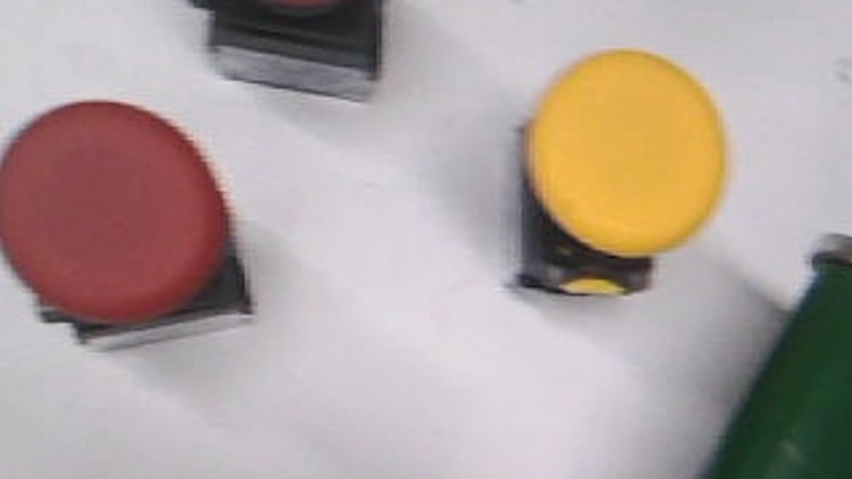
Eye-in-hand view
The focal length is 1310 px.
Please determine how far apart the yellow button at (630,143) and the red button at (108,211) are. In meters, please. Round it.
Straight line: 0.09m.

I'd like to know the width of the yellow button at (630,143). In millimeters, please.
Close to 37mm.

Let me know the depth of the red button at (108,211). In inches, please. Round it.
Around 9in.

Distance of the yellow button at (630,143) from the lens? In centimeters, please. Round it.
Maybe 25cm.

